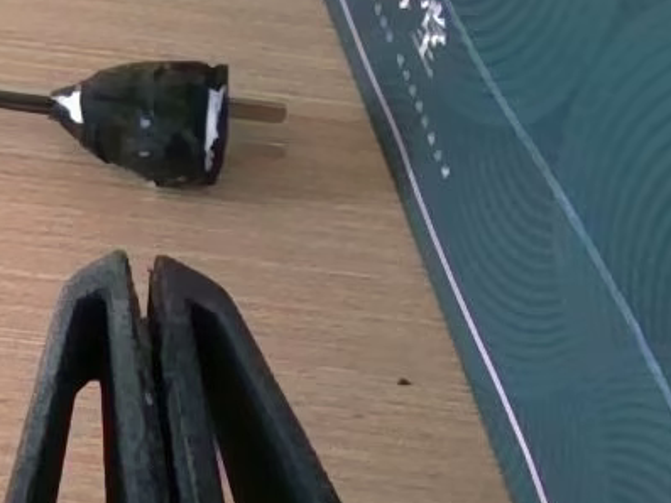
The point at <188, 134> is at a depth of 27.1cm.
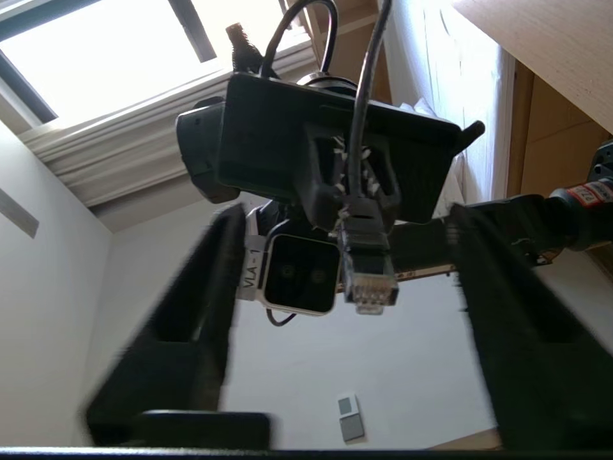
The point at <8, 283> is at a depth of 202.7cm.
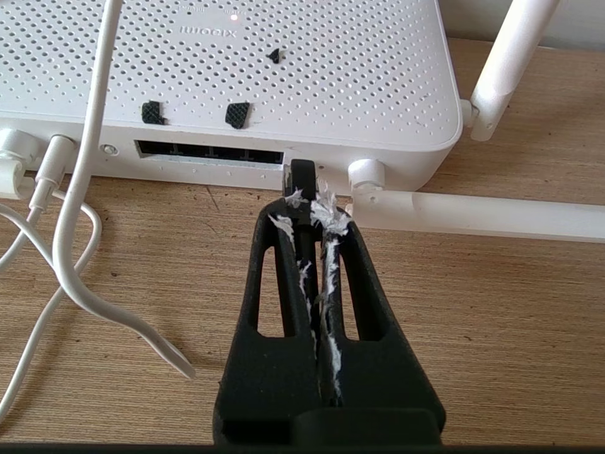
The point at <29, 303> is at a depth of 13.8cm.
